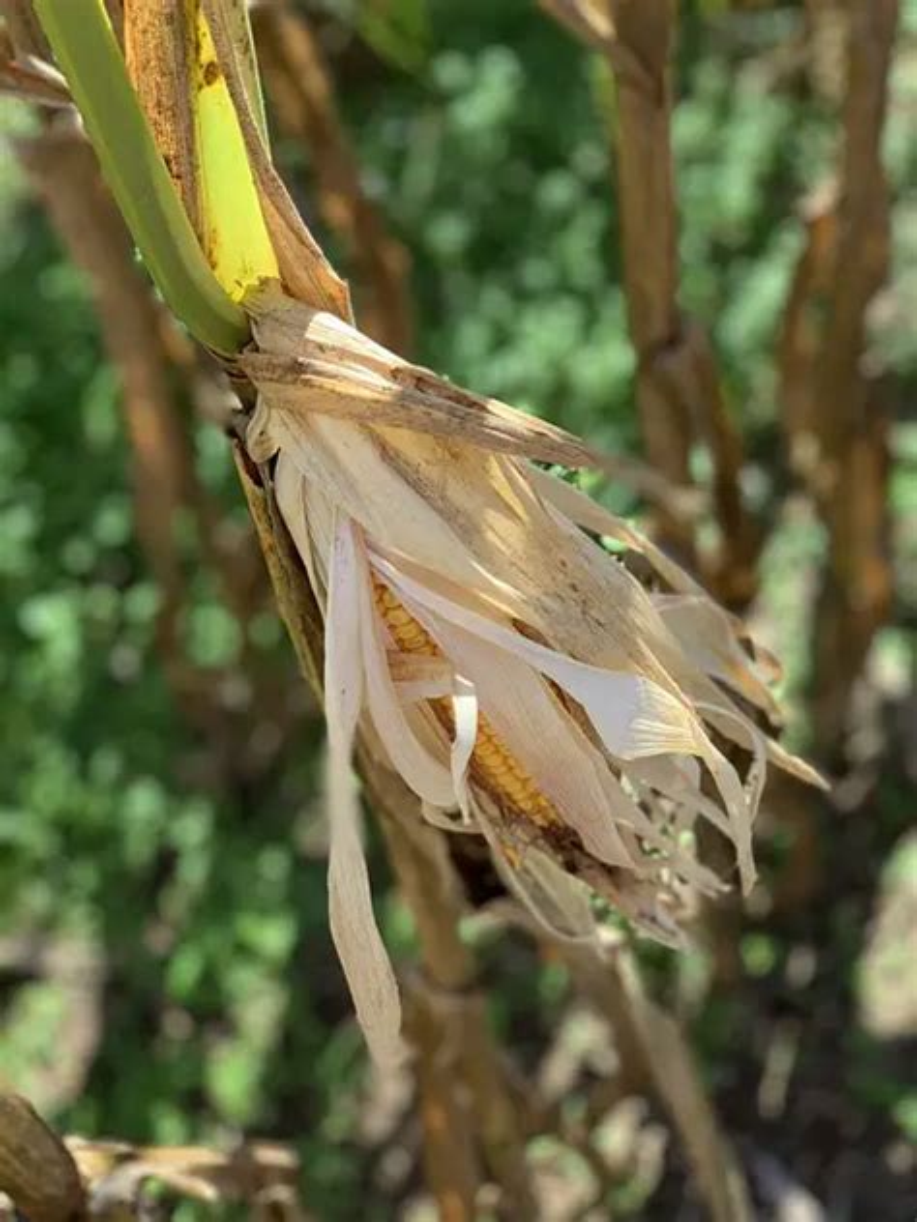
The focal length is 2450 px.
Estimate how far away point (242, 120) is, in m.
0.608
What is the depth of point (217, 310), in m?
0.614
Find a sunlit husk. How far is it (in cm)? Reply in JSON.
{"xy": [503, 644], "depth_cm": 63.4}
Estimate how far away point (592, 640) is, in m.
0.644
